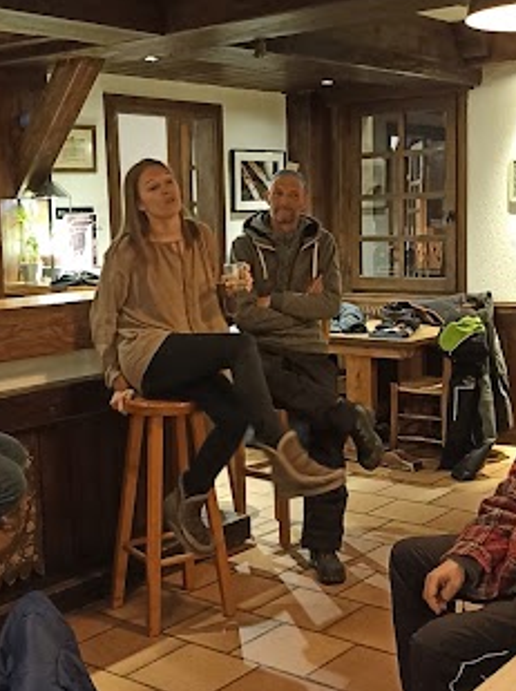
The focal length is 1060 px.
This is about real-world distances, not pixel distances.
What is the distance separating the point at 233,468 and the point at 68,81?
1.82 m

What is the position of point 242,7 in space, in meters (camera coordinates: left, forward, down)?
(0.05, 3.68, -1.18)

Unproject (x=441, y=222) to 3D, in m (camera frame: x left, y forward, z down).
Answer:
(-1.15, 6.57, -0.77)

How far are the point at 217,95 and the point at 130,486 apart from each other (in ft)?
12.8

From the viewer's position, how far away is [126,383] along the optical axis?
361 cm

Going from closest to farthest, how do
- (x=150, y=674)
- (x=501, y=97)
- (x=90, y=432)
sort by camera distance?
(x=150, y=674) < (x=90, y=432) < (x=501, y=97)

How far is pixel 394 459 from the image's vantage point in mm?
5884

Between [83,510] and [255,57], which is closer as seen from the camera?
[83,510]

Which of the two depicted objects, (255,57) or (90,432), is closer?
(90,432)

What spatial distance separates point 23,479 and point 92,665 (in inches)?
34.6

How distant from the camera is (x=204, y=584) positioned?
4.05 metres

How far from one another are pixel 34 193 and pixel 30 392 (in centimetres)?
171

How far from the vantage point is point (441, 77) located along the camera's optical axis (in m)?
5.87

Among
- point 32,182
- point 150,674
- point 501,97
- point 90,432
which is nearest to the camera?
point 150,674

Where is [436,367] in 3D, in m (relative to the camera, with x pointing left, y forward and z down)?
(-1.07, 6.31, 0.13)

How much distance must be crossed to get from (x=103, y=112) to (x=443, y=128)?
6.82ft

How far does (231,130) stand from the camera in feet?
23.1

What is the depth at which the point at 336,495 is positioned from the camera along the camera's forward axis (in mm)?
4106

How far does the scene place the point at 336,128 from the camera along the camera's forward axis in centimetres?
694

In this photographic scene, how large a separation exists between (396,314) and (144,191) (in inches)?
110

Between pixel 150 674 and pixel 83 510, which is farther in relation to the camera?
pixel 83 510

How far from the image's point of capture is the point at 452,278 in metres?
6.56

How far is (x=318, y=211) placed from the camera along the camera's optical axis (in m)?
7.04
